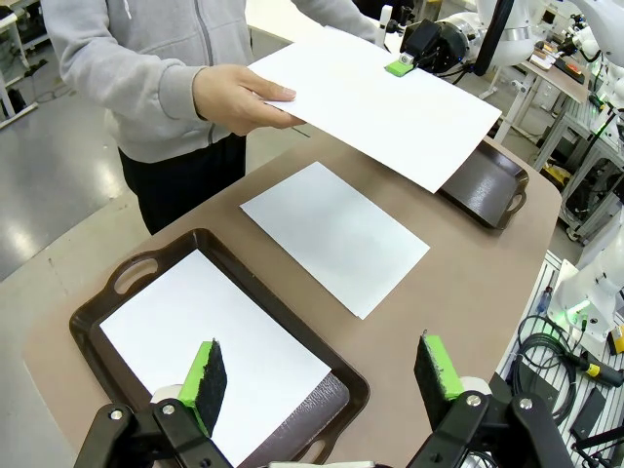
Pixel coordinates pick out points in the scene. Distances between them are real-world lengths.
distance the spot at pixel (279, 23) to the spot at pixel (304, 335):
1.30 meters
farther of the spot at pixel (251, 154) and the spot at pixel (410, 346):
the spot at pixel (251, 154)
the spot at pixel (304, 335) vs the spot at pixel (50, 52) farther:
the spot at pixel (50, 52)
